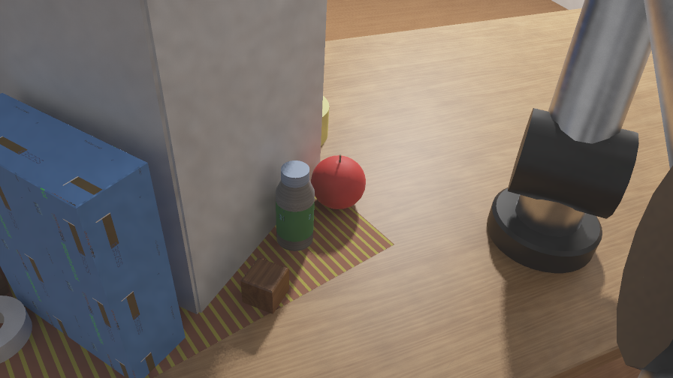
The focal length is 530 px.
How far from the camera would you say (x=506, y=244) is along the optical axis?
60.0cm

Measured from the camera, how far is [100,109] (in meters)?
0.405

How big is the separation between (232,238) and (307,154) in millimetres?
163

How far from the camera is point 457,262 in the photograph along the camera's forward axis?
0.598m

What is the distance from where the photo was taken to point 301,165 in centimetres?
55.6

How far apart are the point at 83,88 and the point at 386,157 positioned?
438 millimetres

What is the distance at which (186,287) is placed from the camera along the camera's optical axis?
503mm

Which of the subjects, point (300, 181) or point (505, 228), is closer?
point (300, 181)

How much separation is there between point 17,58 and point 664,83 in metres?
0.453

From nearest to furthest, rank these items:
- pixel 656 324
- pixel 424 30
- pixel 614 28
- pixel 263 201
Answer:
pixel 656 324 → pixel 614 28 → pixel 263 201 → pixel 424 30

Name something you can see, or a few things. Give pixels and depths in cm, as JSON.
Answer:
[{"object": "cube", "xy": [265, 285], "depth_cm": 51.3}, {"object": "bottle", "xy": [294, 207], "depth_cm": 55.6}, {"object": "box", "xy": [85, 240], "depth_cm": 35.0}]

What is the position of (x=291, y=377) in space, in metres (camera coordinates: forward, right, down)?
(0.477, -0.040, 0.171)

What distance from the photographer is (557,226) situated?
0.579m

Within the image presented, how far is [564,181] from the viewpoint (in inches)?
20.93

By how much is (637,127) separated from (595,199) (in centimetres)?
40.5

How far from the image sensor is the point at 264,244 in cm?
60.4

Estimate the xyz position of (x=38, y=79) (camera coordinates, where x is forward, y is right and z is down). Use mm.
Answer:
(418, -236, -87)

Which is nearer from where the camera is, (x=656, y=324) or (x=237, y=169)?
(x=656, y=324)
